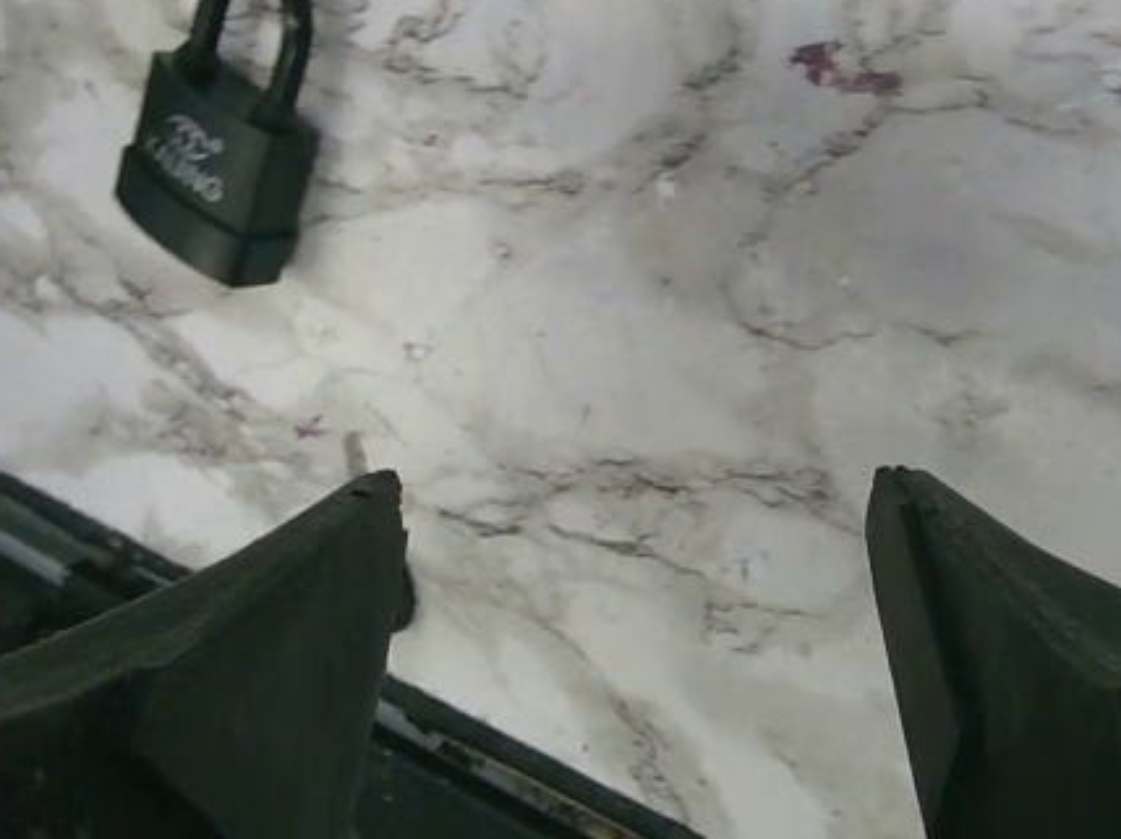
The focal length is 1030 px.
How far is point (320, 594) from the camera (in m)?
0.115
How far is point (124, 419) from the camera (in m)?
0.374
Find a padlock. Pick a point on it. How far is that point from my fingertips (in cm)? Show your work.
Where the fingertips would meet: at (642, 500), depth ≈ 14.9 cm
Padlock: at (218, 163), depth ≈ 27.9 cm
Ahead = object depth - fingertip depth = 27.9 - 14.9 = 13.0 cm
Right of the fingertips ≈ -12.1 cm
Down from the fingertips ≈ -7.5 cm
Total distance = √(ahead² + right² + down²) = √(13.0² + (-12.1)² + (-7.5)²) = 19.3 cm
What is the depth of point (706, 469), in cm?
25.7
